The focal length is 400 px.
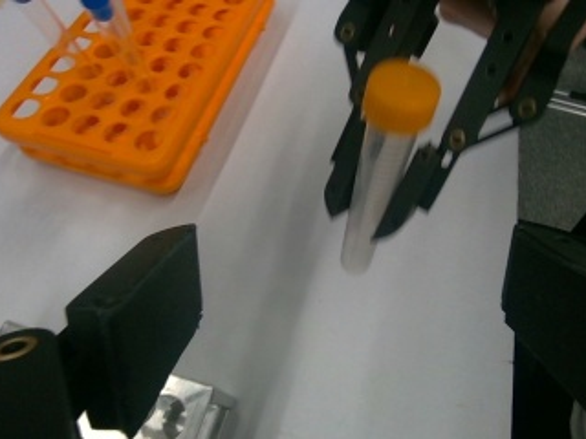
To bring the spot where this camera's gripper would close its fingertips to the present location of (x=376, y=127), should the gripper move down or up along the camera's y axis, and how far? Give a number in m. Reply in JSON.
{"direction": "up", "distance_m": 0.034}

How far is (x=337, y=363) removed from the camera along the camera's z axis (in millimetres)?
247

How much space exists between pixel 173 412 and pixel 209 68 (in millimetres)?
231

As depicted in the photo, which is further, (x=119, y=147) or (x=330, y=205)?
(x=119, y=147)

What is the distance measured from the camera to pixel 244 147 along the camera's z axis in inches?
12.68

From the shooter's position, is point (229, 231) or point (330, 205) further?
point (229, 231)

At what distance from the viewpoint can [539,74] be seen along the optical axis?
120 mm

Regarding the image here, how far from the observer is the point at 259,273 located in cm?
27.4

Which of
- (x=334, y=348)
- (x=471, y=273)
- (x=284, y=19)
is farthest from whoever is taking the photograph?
(x=284, y=19)

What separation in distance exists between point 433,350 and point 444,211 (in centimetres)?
10.5

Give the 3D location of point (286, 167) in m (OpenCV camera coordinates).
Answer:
(-0.005, -0.041, 0.313)

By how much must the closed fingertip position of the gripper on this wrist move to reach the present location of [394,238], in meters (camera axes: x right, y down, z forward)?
(0.058, 0.007, 0.174)

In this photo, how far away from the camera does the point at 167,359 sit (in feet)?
0.28

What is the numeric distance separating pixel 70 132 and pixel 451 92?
30.6 centimetres

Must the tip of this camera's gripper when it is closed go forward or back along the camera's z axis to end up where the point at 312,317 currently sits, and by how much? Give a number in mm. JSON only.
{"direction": "forward", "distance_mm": 147}

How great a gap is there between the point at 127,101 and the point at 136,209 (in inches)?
2.99

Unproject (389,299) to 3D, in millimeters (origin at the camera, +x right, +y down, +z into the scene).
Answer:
(65, 54, 266)

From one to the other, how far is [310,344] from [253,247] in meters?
0.08

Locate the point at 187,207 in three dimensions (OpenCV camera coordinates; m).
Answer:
(-0.077, -0.009, 0.297)

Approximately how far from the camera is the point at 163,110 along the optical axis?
11.04 inches

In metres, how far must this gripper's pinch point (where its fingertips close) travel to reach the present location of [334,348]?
0.16

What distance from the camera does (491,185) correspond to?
1.008 feet

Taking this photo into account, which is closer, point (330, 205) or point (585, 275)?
point (585, 275)

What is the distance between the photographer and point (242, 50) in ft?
1.12

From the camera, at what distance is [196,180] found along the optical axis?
30.8 centimetres

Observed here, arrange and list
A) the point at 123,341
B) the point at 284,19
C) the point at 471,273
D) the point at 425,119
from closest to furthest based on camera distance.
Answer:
the point at 123,341 → the point at 425,119 → the point at 471,273 → the point at 284,19

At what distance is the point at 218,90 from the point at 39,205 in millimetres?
156
